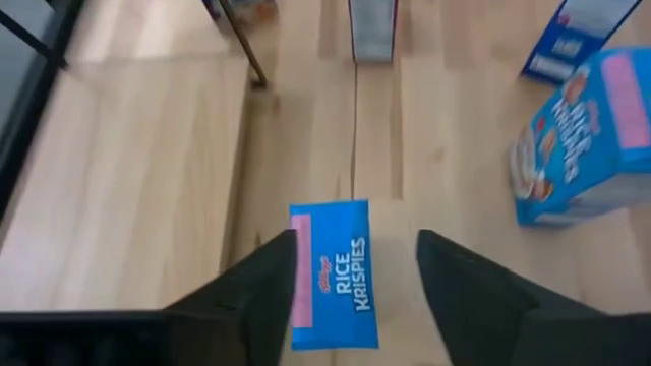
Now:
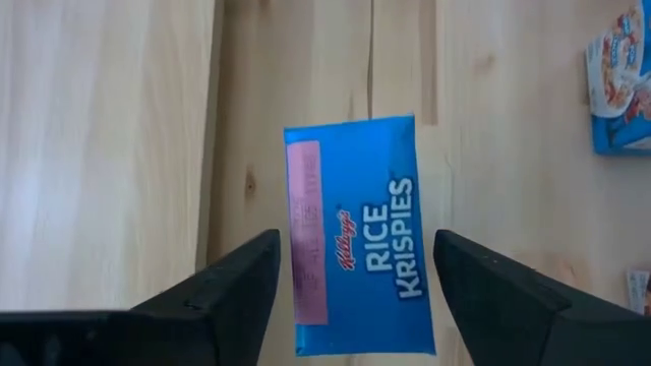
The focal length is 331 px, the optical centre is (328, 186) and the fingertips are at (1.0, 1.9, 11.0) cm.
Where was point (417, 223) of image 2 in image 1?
[368, 264]
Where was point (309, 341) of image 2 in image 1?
[300, 338]
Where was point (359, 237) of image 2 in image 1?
[332, 273]
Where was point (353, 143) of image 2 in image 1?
[331, 217]
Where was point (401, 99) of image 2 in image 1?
[376, 180]
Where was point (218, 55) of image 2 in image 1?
[241, 145]
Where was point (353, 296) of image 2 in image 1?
[328, 309]
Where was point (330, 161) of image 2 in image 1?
[317, 226]
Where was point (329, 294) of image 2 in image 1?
[313, 307]
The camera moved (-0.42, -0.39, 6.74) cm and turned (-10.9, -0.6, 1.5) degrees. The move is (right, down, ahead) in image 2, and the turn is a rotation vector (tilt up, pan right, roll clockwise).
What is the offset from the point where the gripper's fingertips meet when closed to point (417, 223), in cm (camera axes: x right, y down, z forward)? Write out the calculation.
Same point in image 1: (368, 264)
Lens distortion: small
With the camera's turn undone = (368, 264) rotated by (10.9, 0.6, -1.5) degrees = (372, 199)
Disparity in x = 372 - 417 = -45 px
Pixels from centre = 372 - 328 = 44 px
Depth = (focal length * move right - pixels from centre * move ahead) / disparity = (331 * (-0.42) - 44 * 6.74) / (-45) = (-139.02 - 296.56) / (-45) = -435.58 / (-45) = 9.7 cm
Right of the camera = (x - centre x) * depth / focal length = (417 - 328) * 9.7 / 331 = 2.6 cm
Down from the camera = (y - centre y) * depth / focal length = (223 - 186) * 9.7 / 331 = 1.1 cm
Offset = (right, down, depth) - fingertips = (2.6, 1.1, 9.7) - (1.0, 1.9, 11.0) = (1.6, -0.8, -1.3) cm
Between the fingers? maybe
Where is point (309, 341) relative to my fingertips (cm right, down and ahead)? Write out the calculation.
Same point in image 1: (300, 338)
Lens distortion: small
With the camera's turn undone = (300, 338) rotated by (10.9, 0.6, -1.5) degrees = (308, 268)
Disparity in y = 268 - 341 = -73 px
Pixels from centre = 268 - 186 = 82 px
Depth = (focal length * move down - pixels from centre * move ahead) / disparity = (331 * (-0.39) - 82 * 6.74) / (-73) = (-129.09 - 552.68) / (-73) = -681.77 / (-73) = 9.3 cm
Right of the camera = (x - centre x) * depth / focal length = (309 - 328) * 9.3 / 331 = -0.5 cm
Down from the camera = (y - centre y) * depth / focal length = (341 - 186) * 9.3 / 331 = 4.4 cm
Offset = (right, down, depth) - fingertips = (-0.5, 4.4, 9.3) - (1.0, 1.9, 11.0) = (-1.5, 2.5, -1.7) cm
Between the fingers? maybe
